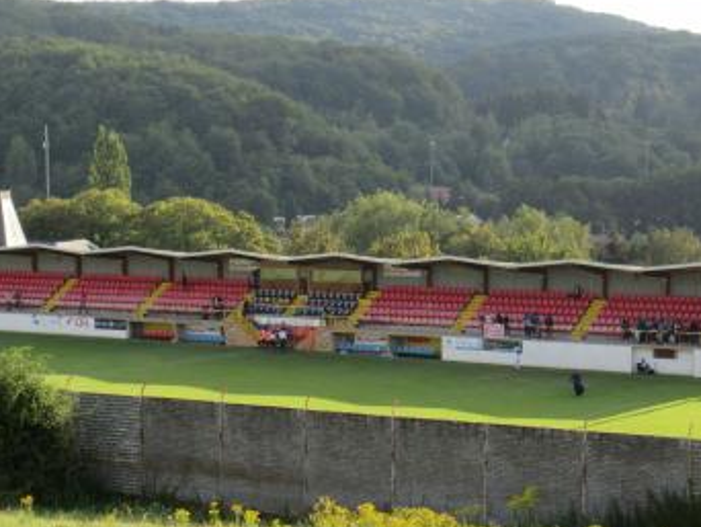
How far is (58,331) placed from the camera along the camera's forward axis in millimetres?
54708

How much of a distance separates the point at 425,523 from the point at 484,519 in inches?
183

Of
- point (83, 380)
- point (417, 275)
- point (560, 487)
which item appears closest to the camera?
point (560, 487)

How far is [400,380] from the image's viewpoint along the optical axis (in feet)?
136

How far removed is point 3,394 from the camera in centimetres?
2988

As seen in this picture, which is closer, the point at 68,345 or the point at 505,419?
the point at 505,419

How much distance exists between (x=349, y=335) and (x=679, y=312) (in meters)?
12.1

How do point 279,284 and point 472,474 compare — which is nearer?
point 472,474

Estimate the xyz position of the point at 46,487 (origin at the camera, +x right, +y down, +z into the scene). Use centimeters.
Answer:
(-699, 513, 2979)

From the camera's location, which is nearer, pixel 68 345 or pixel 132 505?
pixel 132 505

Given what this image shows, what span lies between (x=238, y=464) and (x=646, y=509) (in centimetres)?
933

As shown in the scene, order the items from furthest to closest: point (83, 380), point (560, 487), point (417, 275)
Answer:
point (417, 275)
point (83, 380)
point (560, 487)

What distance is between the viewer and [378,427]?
2799 centimetres

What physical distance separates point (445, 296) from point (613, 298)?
21.1 feet

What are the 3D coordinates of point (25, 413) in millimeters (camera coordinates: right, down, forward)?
(-7390, 3404, 29612)

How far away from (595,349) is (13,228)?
36722 millimetres

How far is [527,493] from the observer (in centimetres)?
2611

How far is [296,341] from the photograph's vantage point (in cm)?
4985

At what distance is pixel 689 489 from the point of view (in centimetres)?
2475

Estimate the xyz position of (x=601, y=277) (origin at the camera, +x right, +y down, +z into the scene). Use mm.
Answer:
(9144, 529, 47663)

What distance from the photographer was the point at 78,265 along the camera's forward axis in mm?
58200

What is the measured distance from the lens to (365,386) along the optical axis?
131ft

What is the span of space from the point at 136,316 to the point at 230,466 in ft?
81.1
